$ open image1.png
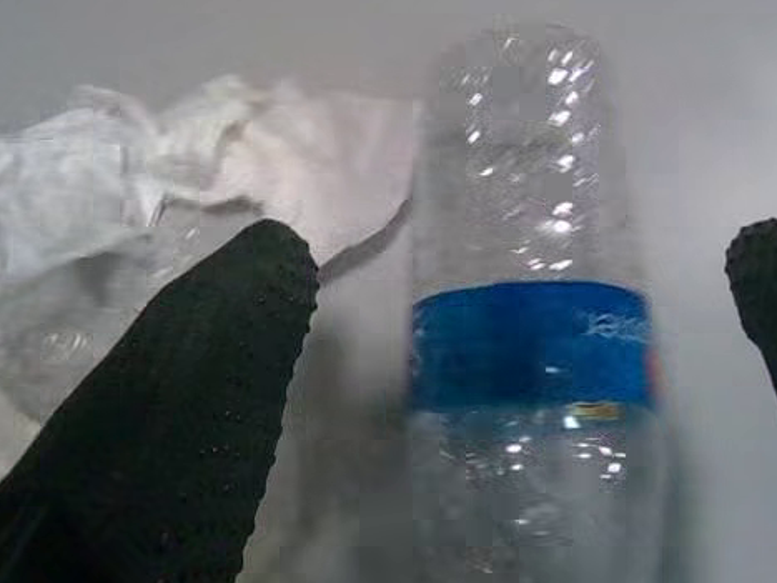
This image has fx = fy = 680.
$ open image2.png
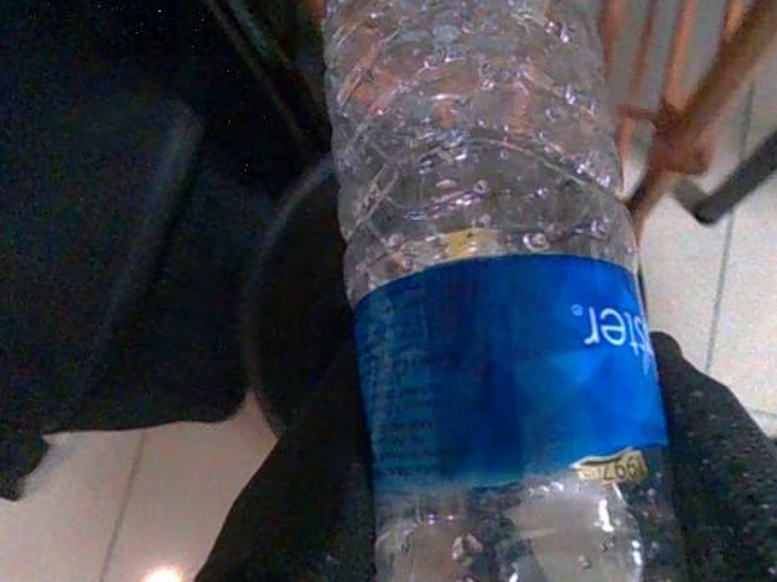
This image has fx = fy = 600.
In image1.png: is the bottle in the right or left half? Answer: right
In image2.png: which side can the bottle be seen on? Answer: right
